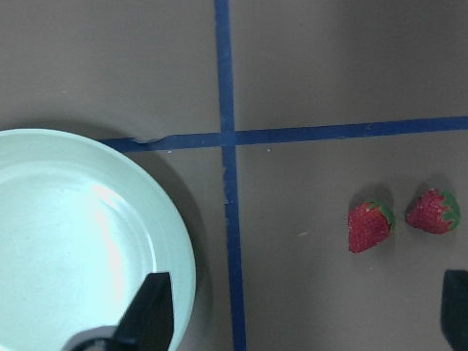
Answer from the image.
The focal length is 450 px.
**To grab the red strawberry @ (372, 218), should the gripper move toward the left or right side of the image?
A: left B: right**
B

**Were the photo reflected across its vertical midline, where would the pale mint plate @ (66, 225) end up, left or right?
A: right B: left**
A

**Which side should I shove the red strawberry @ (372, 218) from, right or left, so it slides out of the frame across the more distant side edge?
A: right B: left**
A

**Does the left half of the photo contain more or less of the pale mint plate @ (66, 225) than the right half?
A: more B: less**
A

